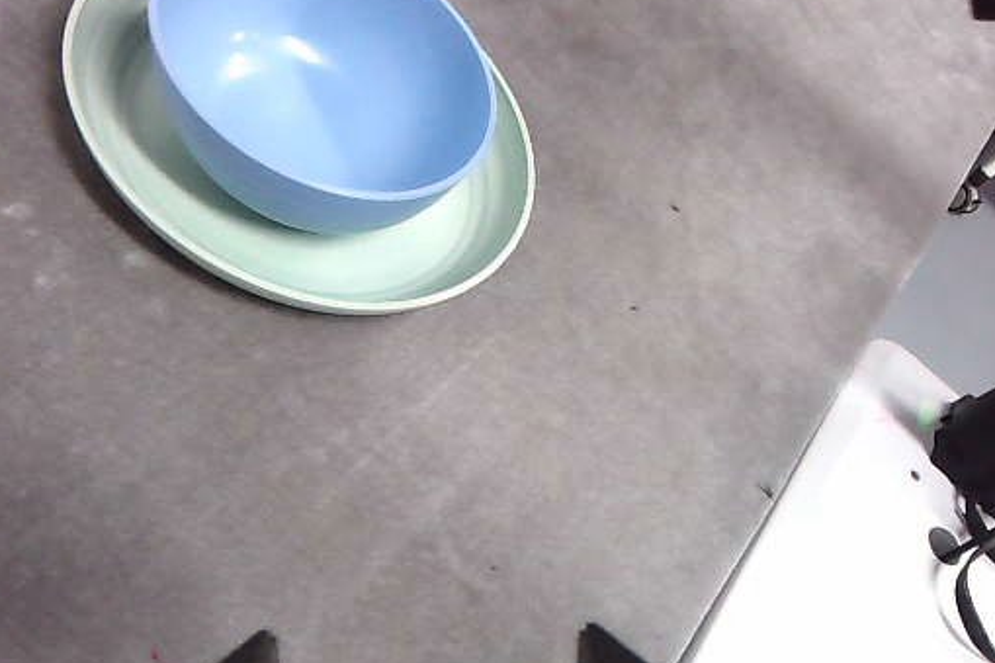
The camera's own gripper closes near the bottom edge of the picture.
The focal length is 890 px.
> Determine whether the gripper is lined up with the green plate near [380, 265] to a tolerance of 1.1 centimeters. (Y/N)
N
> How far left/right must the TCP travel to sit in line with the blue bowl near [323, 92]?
left by 0.049 meters
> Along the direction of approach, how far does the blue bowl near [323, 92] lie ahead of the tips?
0.326 meters
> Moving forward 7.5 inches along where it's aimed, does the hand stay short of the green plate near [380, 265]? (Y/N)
Y
